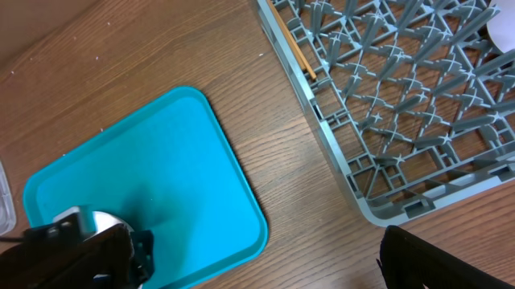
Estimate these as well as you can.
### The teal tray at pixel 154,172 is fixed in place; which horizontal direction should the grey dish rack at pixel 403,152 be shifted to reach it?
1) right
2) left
2

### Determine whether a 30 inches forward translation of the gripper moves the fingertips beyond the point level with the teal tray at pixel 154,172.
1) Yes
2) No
1

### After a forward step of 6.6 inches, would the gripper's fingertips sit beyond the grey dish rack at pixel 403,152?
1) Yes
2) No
2

